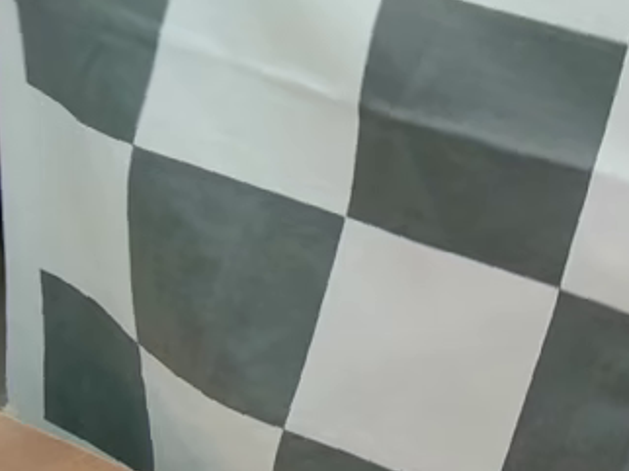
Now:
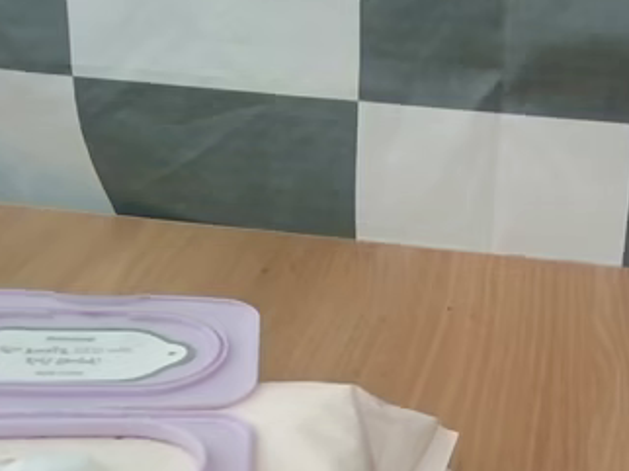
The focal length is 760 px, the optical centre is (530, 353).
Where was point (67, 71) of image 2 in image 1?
[281, 425]
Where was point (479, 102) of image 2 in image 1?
out of view
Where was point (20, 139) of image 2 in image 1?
[226, 455]
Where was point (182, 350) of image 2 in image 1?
out of view
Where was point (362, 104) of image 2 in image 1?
out of view
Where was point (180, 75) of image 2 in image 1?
[361, 449]
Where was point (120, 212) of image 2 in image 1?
out of view
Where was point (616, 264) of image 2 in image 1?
out of view
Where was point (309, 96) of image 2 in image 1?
out of view
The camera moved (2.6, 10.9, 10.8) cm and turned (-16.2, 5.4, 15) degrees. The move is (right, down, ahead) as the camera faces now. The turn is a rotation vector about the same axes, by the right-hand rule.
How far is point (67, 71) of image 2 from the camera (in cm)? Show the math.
In image 1: (281, 425)
Lens distortion: too large to triangulate
Depth: about 41.8 cm
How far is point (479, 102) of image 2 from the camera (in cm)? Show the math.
In image 1: out of view, so can't triangulate
Depth: about 41.7 cm
